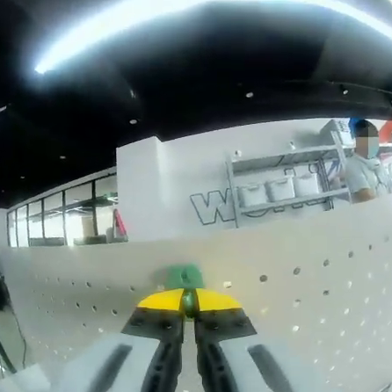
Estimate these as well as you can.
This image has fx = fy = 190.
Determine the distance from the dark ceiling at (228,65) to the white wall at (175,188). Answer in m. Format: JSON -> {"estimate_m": 1.85}
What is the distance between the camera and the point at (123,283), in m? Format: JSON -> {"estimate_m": 0.13}
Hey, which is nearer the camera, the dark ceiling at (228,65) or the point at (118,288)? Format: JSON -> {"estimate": "point at (118,288)"}
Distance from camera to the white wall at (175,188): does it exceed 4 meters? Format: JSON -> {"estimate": false}
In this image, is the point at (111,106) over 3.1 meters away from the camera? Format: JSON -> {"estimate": false}
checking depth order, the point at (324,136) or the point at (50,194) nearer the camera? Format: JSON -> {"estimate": "point at (324,136)"}
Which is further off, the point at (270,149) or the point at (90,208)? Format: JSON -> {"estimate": "point at (90,208)"}
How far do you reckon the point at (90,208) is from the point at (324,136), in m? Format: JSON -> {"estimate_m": 4.56}
